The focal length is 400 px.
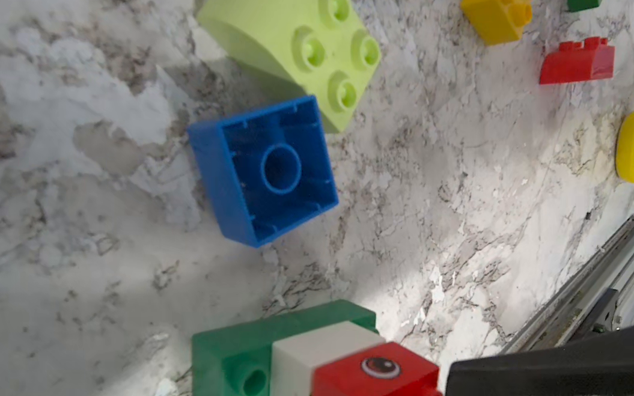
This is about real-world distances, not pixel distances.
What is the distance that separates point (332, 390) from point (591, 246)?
1.336ft

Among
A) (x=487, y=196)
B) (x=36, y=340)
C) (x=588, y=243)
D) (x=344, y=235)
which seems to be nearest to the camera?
(x=36, y=340)

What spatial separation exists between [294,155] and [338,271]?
0.209 feet

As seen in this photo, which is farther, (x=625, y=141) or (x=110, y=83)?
(x=625, y=141)

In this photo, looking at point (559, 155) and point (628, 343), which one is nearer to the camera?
point (628, 343)

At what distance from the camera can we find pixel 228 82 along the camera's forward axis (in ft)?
0.432

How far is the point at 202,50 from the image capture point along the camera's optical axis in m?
0.126

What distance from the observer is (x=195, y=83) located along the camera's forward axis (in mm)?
125

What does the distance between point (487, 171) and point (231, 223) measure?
0.177 m

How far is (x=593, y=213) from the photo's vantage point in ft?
1.259

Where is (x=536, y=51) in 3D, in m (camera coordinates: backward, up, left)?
(-0.264, 0.090, -0.147)

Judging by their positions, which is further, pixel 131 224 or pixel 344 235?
pixel 344 235

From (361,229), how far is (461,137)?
0.086 metres

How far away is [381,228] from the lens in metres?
0.181

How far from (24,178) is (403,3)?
0.489 feet

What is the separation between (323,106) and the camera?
0.129 m

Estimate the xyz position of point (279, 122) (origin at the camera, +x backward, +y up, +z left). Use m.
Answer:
(-0.120, 0.020, 0.010)

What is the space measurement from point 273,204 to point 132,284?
44 millimetres

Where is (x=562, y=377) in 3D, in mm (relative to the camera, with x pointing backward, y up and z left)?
(-104, -47, -70)

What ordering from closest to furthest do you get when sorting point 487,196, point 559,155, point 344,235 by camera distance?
point 344,235, point 487,196, point 559,155

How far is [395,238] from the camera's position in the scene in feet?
0.618

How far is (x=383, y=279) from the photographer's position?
0.185 metres

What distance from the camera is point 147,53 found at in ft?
0.382
